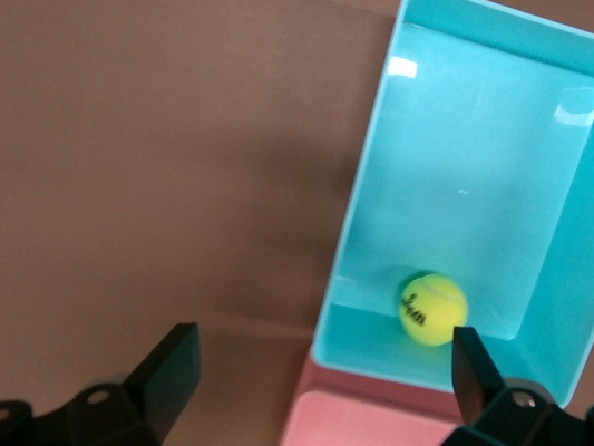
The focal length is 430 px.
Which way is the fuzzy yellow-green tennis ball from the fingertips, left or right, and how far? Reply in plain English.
Compared with the fingertips, the fuzzy yellow-green tennis ball sits off to the side by 0.085 m to the right.
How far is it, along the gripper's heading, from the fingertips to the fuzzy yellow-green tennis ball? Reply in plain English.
Projected onto the approach axis, the distance from the fingertips to the fuzzy yellow-green tennis ball comes to 0.236 m.
